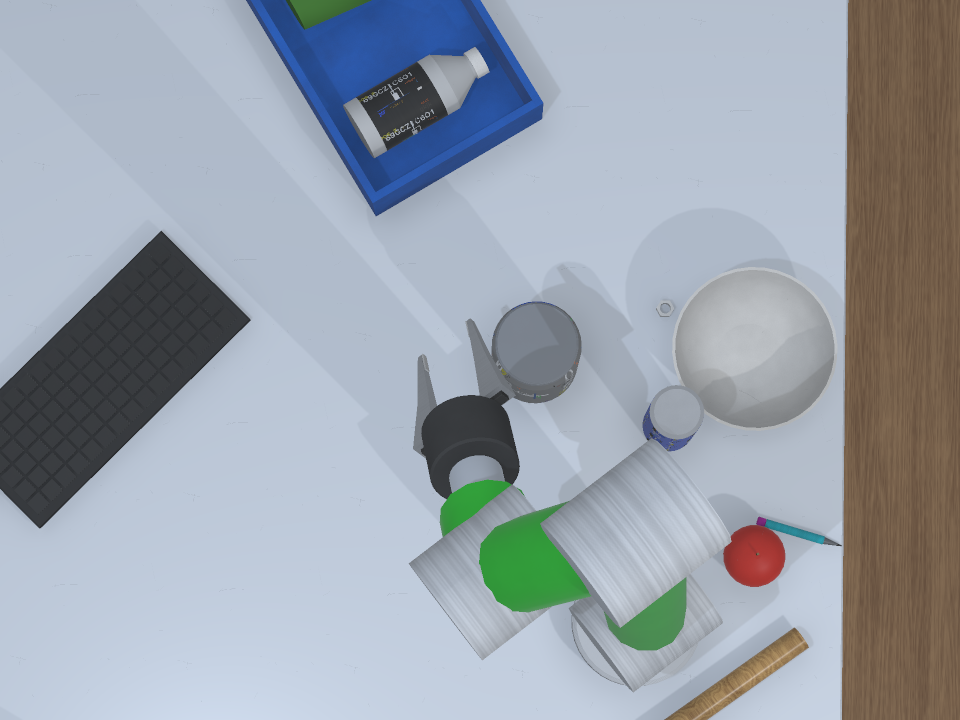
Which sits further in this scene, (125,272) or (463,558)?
(125,272)

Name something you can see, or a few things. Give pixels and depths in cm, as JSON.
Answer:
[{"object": "keyboard", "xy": [108, 375], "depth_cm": 273.2}, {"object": "can", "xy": [673, 417], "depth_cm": 260.6}]

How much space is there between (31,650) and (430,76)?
707 mm

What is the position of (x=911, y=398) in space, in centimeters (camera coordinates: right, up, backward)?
(57.4, -5.1, -357.0)

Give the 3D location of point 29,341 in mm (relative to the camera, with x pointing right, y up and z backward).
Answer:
(-462, 19, -2754)

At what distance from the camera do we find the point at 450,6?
2.79m

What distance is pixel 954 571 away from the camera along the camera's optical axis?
139.40 inches

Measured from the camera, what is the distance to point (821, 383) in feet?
8.85

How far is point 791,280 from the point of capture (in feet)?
8.85

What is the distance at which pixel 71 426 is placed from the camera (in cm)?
272.5

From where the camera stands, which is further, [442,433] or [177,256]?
[177,256]

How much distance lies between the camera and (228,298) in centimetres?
274.6

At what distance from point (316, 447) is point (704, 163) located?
49.6cm

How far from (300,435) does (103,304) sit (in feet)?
0.79

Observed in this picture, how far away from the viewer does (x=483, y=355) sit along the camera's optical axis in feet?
7.74

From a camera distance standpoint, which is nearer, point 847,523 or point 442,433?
point 442,433

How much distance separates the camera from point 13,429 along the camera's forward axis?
8.941ft

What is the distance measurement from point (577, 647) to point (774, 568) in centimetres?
21.3
